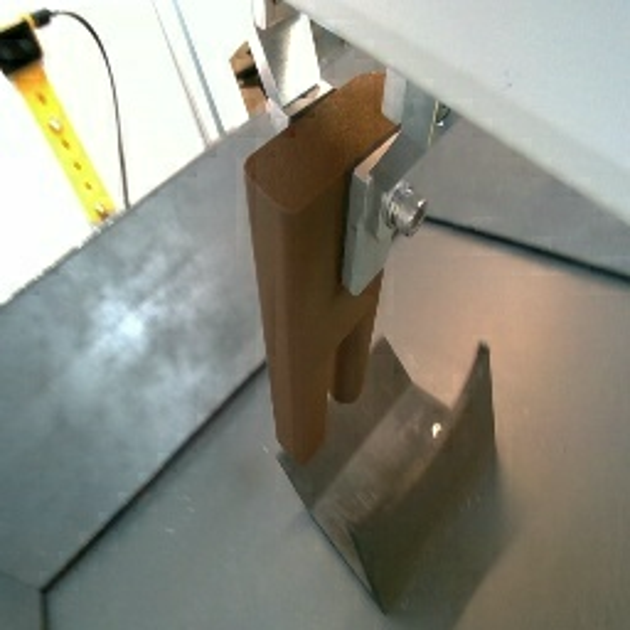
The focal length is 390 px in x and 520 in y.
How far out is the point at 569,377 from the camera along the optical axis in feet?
0.947

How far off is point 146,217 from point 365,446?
31.0cm

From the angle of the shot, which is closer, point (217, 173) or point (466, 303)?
point (466, 303)

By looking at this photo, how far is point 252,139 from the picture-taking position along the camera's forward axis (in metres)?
0.488

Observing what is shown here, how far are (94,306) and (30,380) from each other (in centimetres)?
7.8

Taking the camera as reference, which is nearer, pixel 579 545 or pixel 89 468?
pixel 579 545

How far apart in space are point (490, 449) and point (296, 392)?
0.170 metres

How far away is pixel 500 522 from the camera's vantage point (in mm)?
246

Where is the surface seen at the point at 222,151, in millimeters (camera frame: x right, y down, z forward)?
(-105, -155, 476)

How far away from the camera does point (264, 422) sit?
377 millimetres

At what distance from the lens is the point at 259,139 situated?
49.0 centimetres

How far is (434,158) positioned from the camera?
48.5 cm

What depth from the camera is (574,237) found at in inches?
13.79

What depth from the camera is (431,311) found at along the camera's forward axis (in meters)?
0.386

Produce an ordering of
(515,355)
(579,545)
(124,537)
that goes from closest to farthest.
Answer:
(579,545)
(515,355)
(124,537)

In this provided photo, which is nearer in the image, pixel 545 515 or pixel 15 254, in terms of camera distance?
pixel 545 515

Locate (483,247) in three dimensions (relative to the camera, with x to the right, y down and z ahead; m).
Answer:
(0.190, -0.057, 0.415)

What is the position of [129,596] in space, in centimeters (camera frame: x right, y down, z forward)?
(-14.6, 17.1, 31.1)

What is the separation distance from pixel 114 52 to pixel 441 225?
44.3 centimetres

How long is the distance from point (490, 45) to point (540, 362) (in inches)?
11.60

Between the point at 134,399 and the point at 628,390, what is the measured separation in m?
0.419

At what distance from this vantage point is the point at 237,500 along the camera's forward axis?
1.088ft

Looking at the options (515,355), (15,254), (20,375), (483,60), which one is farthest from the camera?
(15,254)
